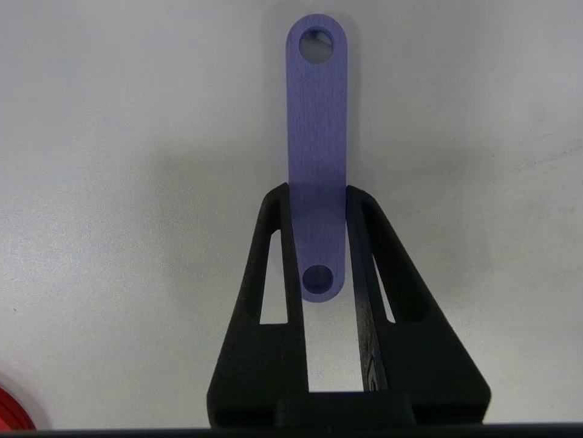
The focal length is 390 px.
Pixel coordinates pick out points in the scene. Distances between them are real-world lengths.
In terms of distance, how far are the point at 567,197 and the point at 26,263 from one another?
7.41 inches

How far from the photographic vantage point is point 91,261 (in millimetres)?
137

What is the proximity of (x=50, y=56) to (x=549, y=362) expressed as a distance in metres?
0.203

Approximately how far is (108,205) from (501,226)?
13.4 cm

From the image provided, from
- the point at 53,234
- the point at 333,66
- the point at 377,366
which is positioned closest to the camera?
the point at 377,366

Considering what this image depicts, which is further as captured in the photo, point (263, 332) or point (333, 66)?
point (333, 66)

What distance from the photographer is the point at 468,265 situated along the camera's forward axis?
13.7 cm

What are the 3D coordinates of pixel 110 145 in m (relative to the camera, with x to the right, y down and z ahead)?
(-0.060, -0.024, 0.128)

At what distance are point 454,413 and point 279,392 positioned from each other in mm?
29

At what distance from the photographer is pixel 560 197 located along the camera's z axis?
13.1 cm

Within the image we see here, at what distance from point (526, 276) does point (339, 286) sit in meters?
0.070

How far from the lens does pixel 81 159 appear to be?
0.129 m

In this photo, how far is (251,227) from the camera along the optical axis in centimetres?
13.4

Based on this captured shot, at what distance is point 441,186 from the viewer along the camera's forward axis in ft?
0.428

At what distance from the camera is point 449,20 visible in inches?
4.70

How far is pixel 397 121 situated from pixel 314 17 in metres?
0.041

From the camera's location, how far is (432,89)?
0.124m

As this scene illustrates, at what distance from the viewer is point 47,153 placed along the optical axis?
0.422 ft

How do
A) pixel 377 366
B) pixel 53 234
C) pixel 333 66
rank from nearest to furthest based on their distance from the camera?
pixel 377 366 < pixel 333 66 < pixel 53 234

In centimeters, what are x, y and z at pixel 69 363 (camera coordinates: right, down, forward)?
(-8.3, 5.4, 14.6)

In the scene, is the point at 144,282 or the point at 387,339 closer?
the point at 387,339

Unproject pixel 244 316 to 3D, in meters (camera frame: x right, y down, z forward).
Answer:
(-0.010, 0.020, 0.082)

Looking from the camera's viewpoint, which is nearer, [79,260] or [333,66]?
[333,66]
